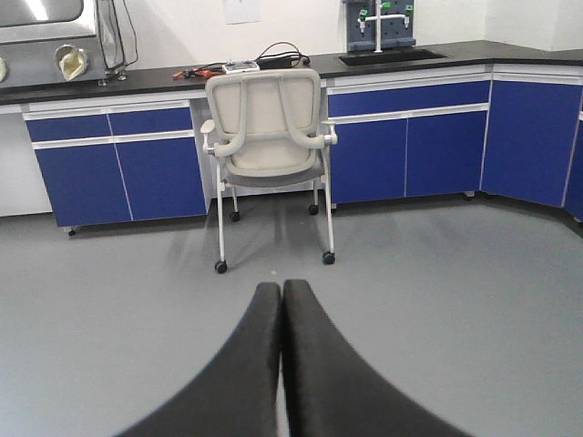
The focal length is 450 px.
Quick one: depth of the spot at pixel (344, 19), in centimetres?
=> ~263.9 centimetres.
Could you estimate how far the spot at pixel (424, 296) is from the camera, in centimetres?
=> ~172.3 centimetres.
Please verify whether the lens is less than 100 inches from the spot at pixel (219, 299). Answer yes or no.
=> Yes.
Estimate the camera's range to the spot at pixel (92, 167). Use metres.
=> ~2.206 metres.
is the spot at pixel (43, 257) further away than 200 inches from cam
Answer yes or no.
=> No.
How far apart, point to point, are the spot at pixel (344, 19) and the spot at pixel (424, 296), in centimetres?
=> ~170.5 centimetres.
